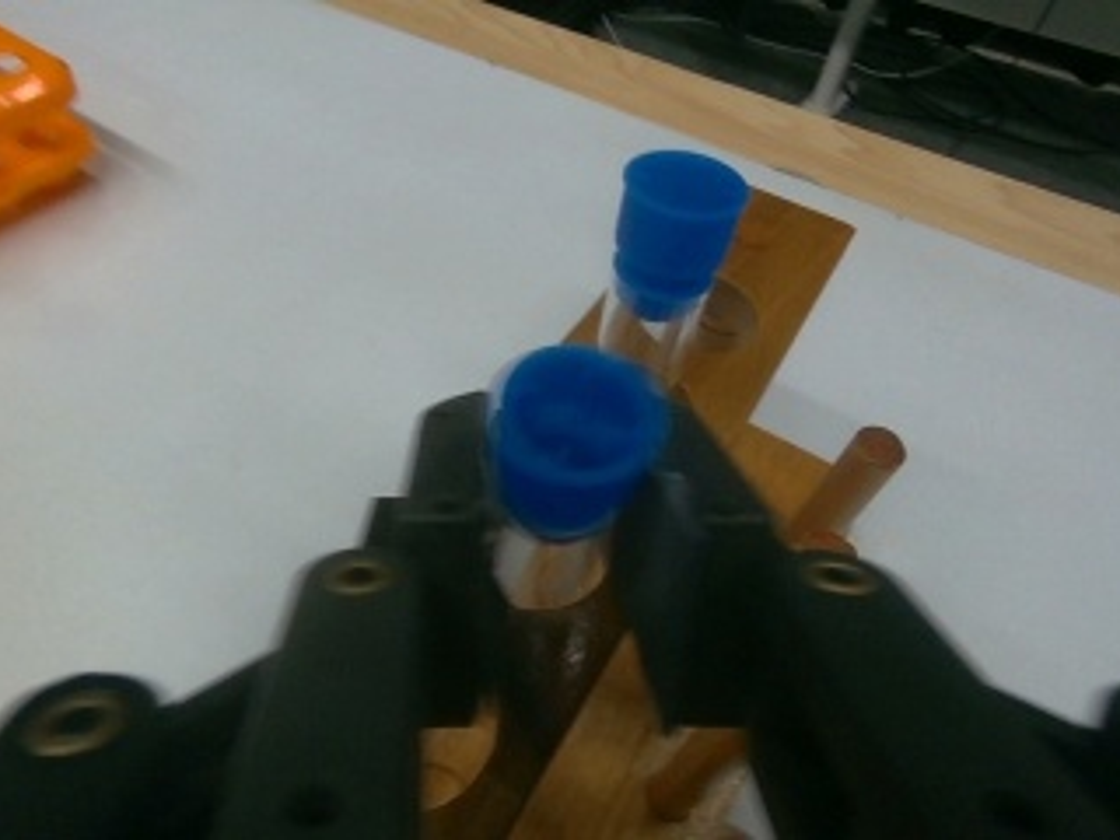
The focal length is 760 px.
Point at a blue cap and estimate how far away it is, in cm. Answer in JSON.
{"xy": [579, 418], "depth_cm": 8.3}
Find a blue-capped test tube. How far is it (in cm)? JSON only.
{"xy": [687, 190], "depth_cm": 9.8}
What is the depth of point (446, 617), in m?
0.079
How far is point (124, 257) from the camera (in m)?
0.275
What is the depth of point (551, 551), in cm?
8.8
